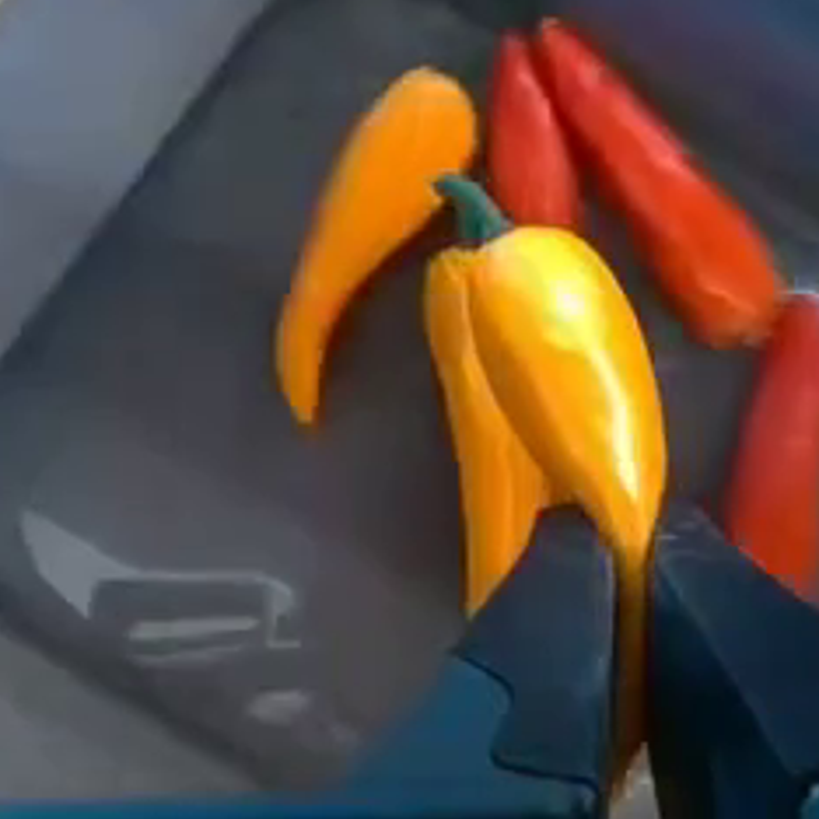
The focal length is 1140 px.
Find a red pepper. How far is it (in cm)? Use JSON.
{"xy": [705, 246], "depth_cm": 17.9}
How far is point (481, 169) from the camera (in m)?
0.182
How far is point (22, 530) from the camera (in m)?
0.172
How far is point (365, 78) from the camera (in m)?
0.187
